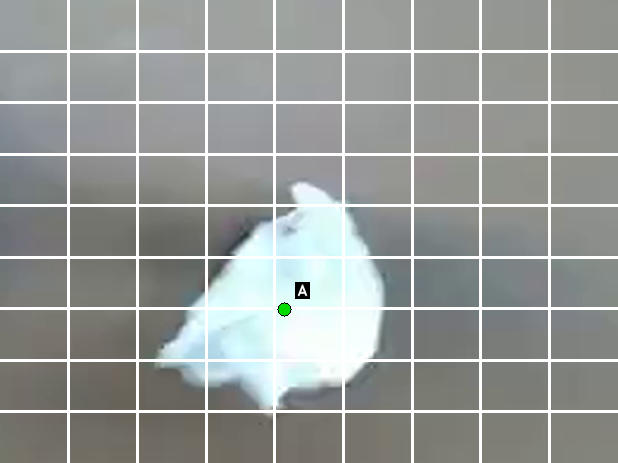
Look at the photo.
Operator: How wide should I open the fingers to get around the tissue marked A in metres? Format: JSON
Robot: {"answer_m": 0.074}
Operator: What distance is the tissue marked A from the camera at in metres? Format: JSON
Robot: {"answer_m": 0.396}
